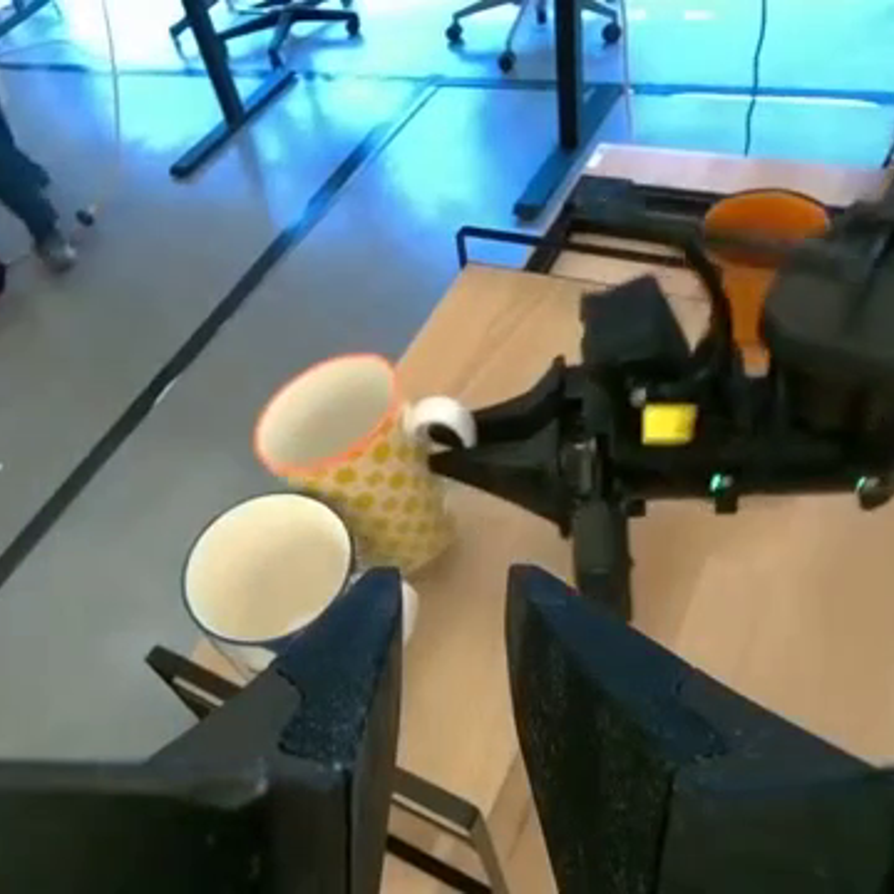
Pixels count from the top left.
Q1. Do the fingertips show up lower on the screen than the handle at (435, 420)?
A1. yes

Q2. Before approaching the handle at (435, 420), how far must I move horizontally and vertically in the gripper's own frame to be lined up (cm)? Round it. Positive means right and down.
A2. [2, 6]

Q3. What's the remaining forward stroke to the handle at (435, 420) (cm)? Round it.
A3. 29

